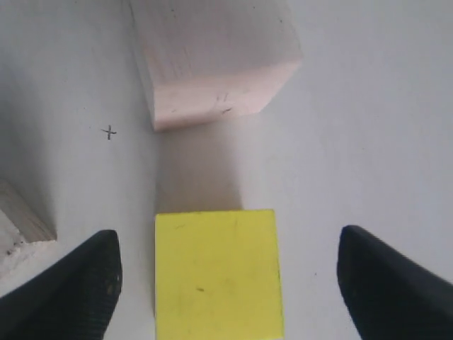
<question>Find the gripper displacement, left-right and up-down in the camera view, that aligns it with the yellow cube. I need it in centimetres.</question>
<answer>Left by 0.4cm, down by 4.4cm</answer>
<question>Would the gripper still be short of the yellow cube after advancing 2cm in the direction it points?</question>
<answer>Yes</answer>
